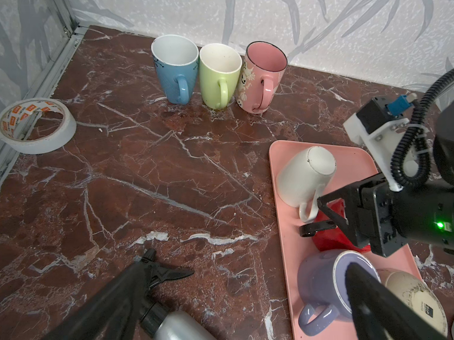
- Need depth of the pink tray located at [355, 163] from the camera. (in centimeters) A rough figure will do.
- Roughly 48 cm.
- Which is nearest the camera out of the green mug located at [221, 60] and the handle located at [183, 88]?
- Going with the handle.
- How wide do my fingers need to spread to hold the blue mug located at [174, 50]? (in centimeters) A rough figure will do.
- Approximately 8 cm.
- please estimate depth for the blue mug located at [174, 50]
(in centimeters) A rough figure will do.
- Its depth is about 39 cm.
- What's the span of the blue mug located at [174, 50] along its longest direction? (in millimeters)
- About 133 mm.
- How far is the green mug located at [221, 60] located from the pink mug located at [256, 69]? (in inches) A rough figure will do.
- roughly 4 in
